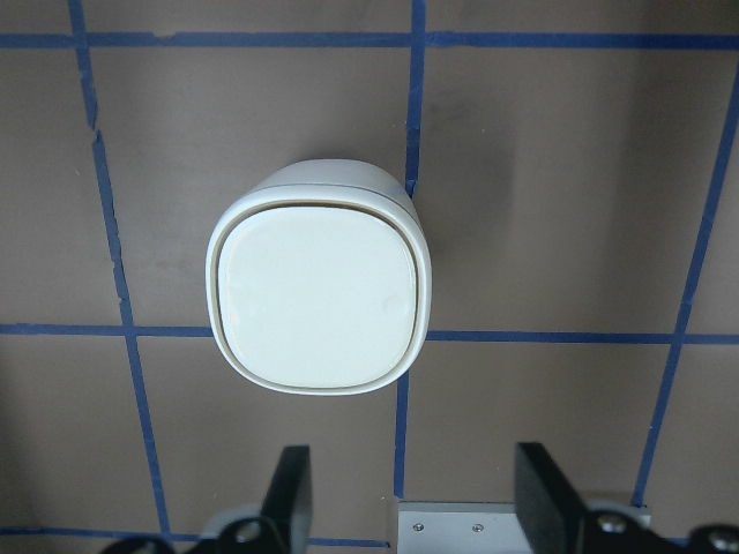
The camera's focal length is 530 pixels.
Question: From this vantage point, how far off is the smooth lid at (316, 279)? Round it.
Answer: It's 30 cm away.

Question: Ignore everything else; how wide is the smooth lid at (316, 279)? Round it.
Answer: The smooth lid at (316, 279): about 11 cm.

